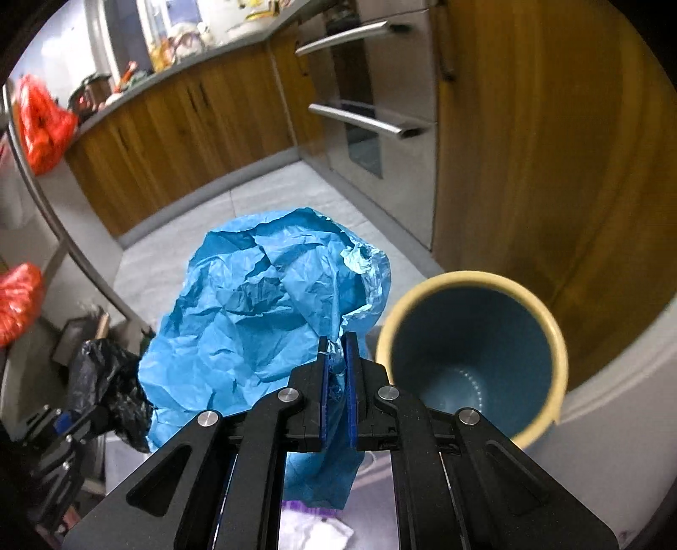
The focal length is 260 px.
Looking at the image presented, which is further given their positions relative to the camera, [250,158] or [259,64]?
[250,158]

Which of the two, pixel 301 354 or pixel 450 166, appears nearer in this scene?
pixel 301 354

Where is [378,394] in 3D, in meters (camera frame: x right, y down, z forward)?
(0.013, 0.037, 0.078)

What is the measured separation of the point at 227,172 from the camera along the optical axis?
122.8 cm

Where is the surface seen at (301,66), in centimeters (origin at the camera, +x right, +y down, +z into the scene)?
(-13.3, -76.1, 69.1)

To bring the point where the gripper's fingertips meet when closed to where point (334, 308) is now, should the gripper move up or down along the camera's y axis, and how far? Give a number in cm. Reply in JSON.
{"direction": "up", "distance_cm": 2.4}

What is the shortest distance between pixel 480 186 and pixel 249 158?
124.0cm

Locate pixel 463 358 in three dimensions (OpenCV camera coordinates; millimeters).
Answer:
(236, 149, 440)

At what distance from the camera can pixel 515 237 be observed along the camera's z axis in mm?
327

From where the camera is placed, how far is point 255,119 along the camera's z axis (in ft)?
3.61

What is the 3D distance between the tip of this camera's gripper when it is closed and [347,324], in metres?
0.02

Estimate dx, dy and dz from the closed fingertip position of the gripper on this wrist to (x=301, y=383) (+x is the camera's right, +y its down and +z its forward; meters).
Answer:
(-0.014, 0.000, -0.042)

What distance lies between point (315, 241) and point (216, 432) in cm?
10.1

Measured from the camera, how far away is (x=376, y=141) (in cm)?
57.4

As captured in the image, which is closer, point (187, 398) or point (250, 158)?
point (187, 398)

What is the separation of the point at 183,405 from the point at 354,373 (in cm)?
10.3

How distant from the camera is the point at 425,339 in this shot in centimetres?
40.8

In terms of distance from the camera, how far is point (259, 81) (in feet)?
3.17

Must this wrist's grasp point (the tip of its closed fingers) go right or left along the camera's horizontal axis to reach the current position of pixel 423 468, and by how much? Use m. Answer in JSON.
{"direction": "right", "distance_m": 0.019}

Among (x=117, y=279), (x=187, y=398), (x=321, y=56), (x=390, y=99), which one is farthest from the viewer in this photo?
(x=117, y=279)

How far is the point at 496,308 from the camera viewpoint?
350 millimetres

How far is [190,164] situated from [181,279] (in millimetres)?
653

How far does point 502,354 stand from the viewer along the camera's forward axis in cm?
37.5

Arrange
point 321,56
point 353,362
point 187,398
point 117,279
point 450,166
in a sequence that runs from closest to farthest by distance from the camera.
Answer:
point 353,362
point 187,398
point 450,166
point 321,56
point 117,279

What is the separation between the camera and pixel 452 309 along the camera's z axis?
0.38 m

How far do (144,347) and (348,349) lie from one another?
2.881 feet

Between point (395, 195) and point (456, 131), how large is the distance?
0.974 ft
